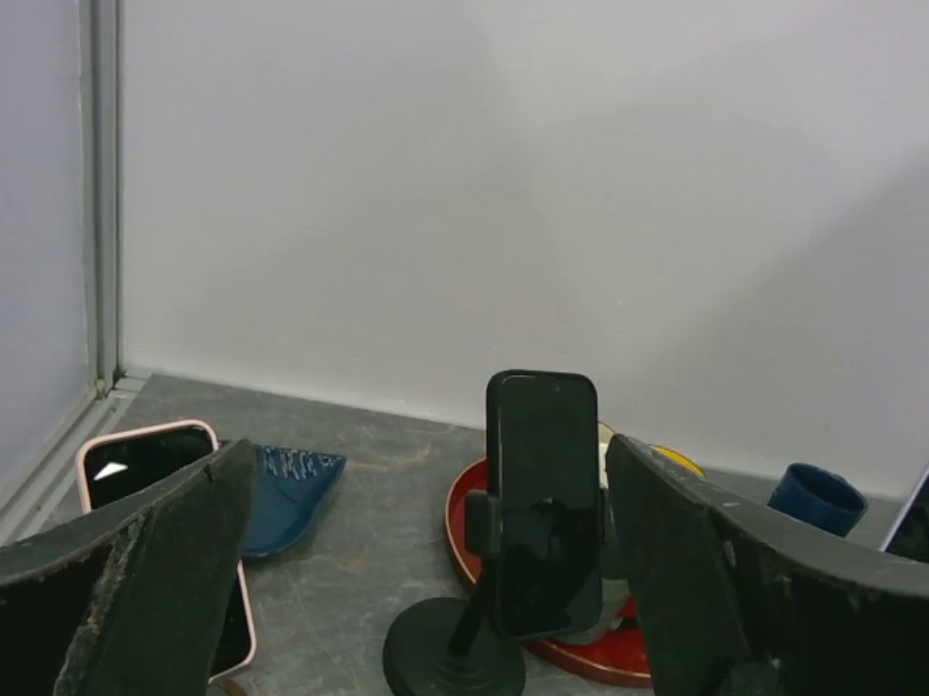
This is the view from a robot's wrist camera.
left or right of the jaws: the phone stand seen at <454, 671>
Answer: My answer: right.
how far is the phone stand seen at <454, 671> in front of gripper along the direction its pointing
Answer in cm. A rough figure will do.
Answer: 4 centimeters from the fingertips.
